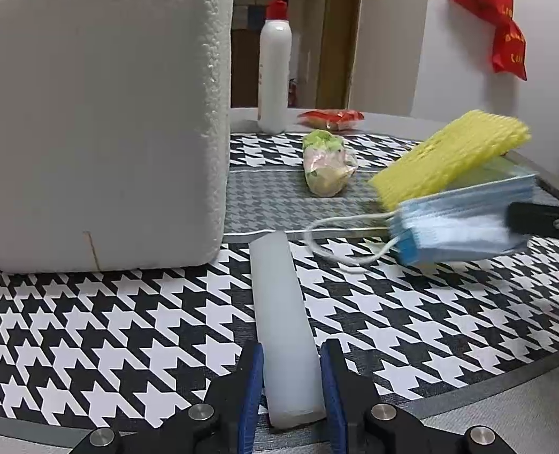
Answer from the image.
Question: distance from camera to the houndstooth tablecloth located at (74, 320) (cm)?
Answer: 13.7 centimetres

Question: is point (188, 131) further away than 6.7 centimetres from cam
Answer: yes

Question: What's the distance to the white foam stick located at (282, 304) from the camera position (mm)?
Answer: 140 millimetres

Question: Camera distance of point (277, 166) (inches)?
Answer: 12.1 inches

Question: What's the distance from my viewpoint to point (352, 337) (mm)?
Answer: 139 millimetres

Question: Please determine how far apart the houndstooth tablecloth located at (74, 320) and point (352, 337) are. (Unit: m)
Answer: 0.137 metres

